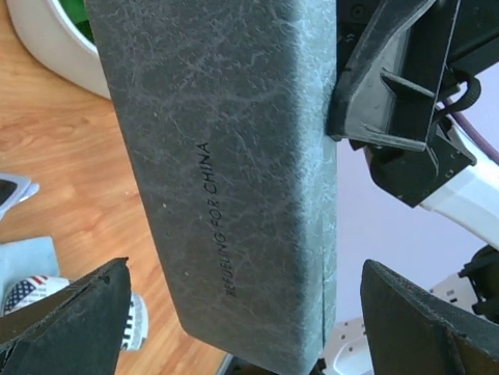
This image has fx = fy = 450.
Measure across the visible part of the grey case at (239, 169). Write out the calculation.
Real size ≈ 6.8 cm
Opposite edges: (133, 169), (335, 169)
Size in pixels = 335 − 133 = 202 px
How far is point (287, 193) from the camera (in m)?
0.131
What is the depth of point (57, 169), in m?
0.478
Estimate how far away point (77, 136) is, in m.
0.529
